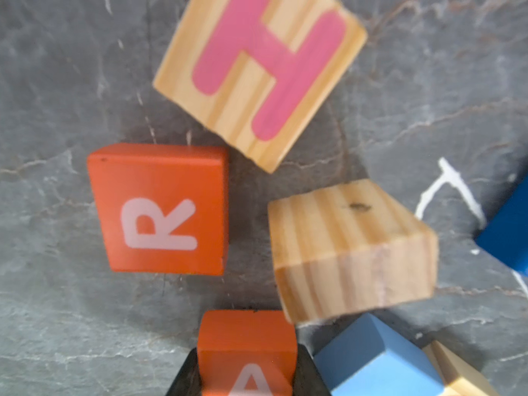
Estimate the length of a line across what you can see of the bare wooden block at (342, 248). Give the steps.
True size ~ 2.9 cm
Edge pixels: (273, 262), (433, 231)
Size in pixels = sqrt((433 - 273)**2 + (262 - 231)**2) = 163 px
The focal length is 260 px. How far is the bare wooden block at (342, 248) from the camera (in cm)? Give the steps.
Distance = focal length * true size / size in pixels = 260 * 2.9 / 163 = 4.6 cm
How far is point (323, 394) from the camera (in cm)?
6.9
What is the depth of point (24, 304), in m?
0.092
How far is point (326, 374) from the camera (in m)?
0.090
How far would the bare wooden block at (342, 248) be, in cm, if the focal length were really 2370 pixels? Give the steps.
Distance = focal length * true size / size in pixels = 2370 * 2.9 / 163 = 42.2 cm
